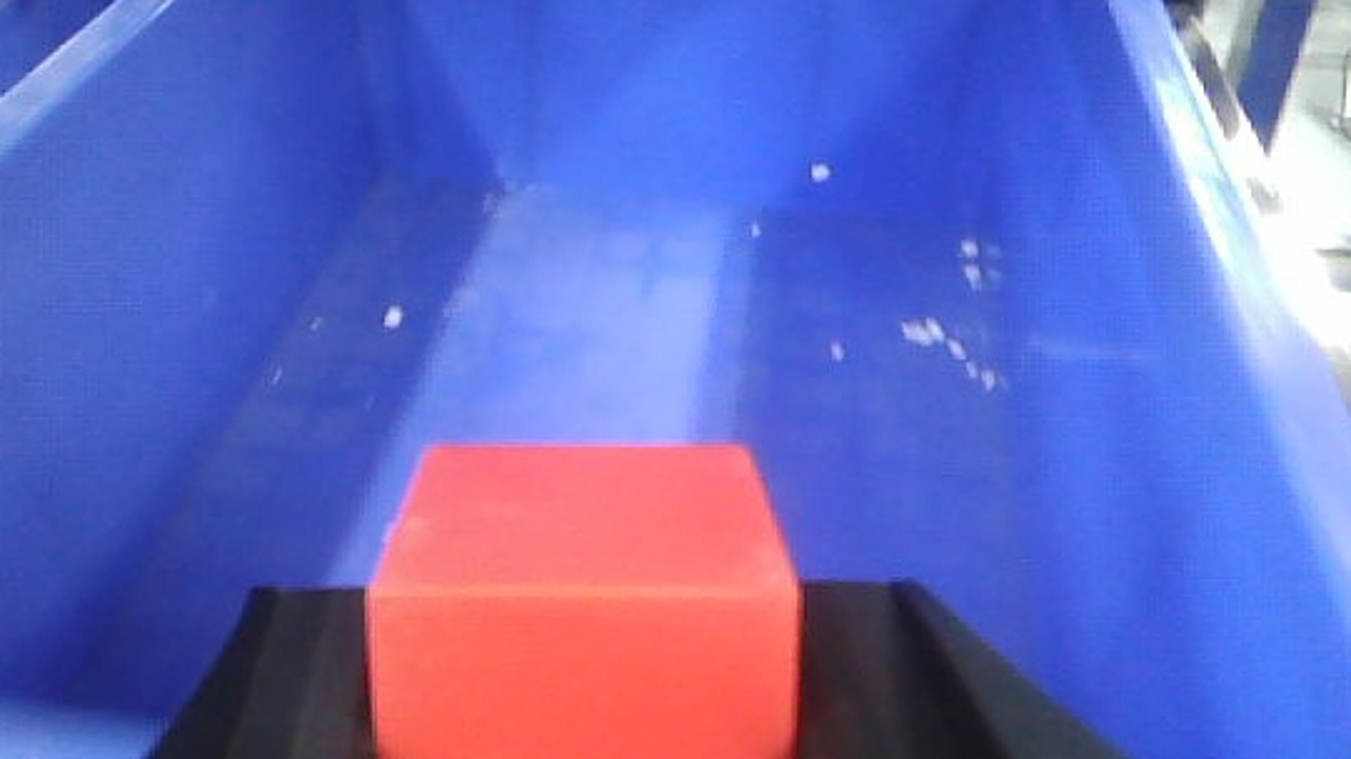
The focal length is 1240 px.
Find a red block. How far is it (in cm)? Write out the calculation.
Position in the image: (583, 690)
Opposite edges: (370, 699), (797, 699)
Size in pixels = 797 − 370 = 427 px
Physical size ≈ 3.4 cm
Distance = focal length × physical size / size in pixels = 1240 × 3.4 / 427 = 9.9 cm
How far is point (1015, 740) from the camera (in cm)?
8.2
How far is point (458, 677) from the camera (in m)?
0.098
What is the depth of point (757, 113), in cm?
59.9
